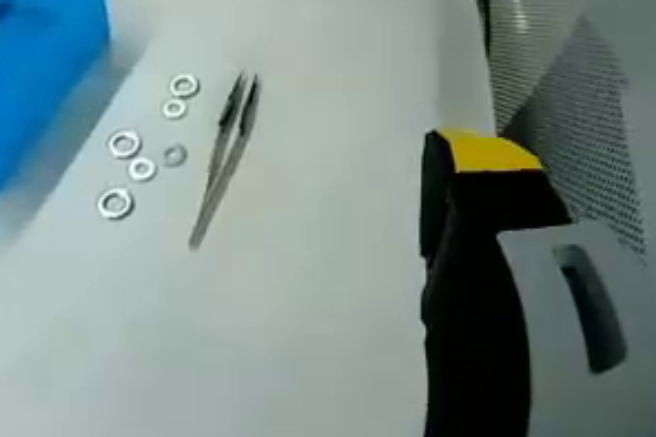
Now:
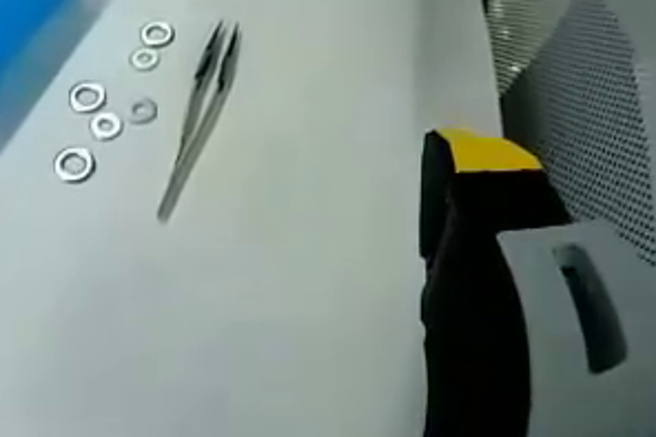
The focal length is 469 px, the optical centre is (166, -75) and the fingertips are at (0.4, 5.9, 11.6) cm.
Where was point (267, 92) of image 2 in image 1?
[285, 133]
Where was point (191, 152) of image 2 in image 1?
[217, 190]
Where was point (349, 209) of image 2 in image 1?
[358, 236]
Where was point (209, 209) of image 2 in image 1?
[233, 242]
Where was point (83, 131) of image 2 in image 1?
[121, 175]
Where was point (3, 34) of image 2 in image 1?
[45, 92]
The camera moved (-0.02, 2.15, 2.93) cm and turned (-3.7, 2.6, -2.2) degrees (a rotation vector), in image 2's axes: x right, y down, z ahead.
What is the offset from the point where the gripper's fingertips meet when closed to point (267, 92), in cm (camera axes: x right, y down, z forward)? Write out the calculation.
Match in image 1: (285, 133)
Lens distortion: too large to triangulate
Estimated depth ≈ 22.9 cm
Right of the camera ≈ 5.2 cm
Down from the camera ≈ 8.6 cm
From the fingertips = (right, down, depth) - fingertips = (5.2, 8.6, 22.9) - (0.4, 5.9, 11.6) = (4.8, 2.7, 11.3) cm
Between the fingers? no
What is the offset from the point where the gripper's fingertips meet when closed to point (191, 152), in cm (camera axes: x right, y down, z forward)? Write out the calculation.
Match in image 1: (217, 190)
Lens distortion: too large to triangulate
Estimated depth ≈ 20.1 cm
Right of the camera ≈ 1.1 cm
Down from the camera ≈ 10.6 cm
From the fingertips = (right, down, depth) - fingertips = (1.1, 10.6, 20.1) - (0.4, 5.9, 11.6) = (0.7, 4.7, 8.5) cm
Between the fingers? no
